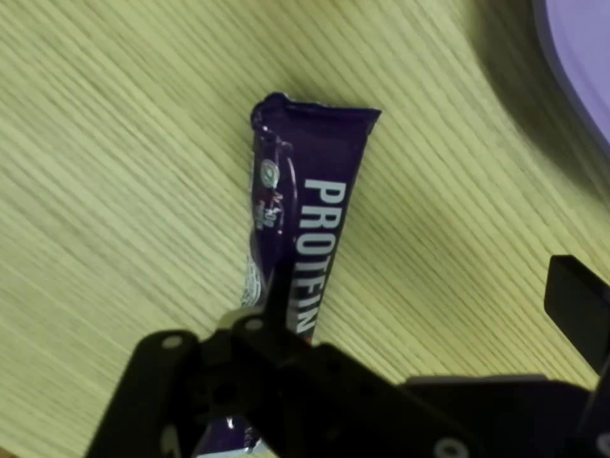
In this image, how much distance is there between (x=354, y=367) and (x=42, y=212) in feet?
0.467

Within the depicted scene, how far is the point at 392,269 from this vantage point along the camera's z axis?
197mm

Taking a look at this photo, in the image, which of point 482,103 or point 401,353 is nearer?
point 482,103

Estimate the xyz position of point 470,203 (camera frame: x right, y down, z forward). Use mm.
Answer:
(69, -11, 189)

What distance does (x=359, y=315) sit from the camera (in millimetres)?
204

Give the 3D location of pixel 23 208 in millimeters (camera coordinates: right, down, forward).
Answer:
(-103, -7, 179)

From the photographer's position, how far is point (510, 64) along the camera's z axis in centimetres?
17.0

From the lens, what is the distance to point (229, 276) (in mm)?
193

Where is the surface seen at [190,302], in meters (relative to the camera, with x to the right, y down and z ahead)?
(-0.047, 0.030, 0.196)

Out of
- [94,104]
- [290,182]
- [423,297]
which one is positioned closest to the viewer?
[290,182]

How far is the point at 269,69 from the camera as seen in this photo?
16.7cm

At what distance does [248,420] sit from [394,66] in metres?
0.128

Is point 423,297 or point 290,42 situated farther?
point 423,297

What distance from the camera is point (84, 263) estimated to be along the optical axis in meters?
0.187

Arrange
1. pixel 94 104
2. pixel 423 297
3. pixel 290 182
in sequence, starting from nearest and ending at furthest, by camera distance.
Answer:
1. pixel 290 182
2. pixel 94 104
3. pixel 423 297

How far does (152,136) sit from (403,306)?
124 millimetres

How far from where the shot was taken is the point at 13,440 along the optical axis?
8.40 inches

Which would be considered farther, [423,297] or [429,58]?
[423,297]

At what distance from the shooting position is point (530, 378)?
97mm

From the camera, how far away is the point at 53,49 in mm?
161

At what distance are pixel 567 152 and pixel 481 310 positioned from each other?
3.02 inches

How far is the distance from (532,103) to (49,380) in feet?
0.747

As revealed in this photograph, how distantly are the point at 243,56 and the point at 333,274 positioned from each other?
0.092m
